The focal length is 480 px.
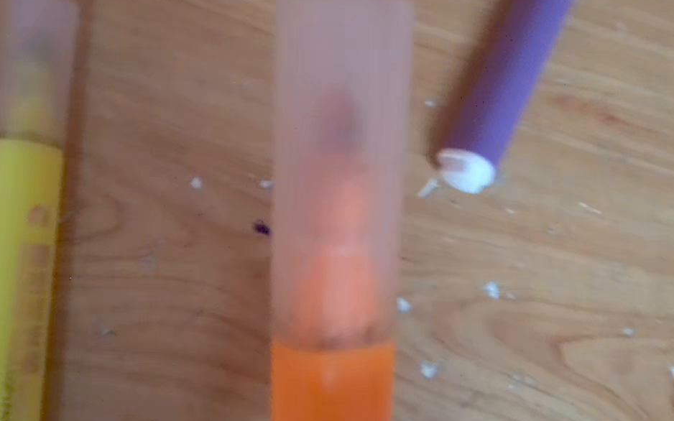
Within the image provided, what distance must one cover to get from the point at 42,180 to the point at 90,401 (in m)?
0.051

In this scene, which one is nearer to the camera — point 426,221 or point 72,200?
point 72,200

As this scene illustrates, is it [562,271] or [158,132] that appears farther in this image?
[562,271]

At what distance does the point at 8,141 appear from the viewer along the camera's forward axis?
10.5 centimetres

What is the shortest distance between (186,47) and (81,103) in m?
0.031

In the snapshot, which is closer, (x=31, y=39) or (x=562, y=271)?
(x=31, y=39)

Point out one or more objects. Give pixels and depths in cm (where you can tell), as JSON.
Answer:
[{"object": "purple pen", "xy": [534, 20], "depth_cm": 14.0}, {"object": "orange pen", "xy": [330, 394]}, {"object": "yellow pen", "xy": [5, 365], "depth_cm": 10.1}]

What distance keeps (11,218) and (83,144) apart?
0.026 m

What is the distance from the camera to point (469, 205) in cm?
14.3

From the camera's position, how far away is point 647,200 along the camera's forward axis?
0.156m

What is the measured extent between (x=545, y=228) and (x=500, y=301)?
0.082ft

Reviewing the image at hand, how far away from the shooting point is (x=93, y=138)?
0.122 m

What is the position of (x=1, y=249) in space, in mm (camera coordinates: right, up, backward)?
(-75, -8, -103)

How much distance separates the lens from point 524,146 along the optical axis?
5.86 inches

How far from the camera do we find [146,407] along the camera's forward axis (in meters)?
0.118

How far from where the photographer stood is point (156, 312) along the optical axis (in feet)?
0.396

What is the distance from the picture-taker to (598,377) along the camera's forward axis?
14.6 cm

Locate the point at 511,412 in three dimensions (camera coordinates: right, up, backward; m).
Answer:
(0.049, -0.053, -0.139)
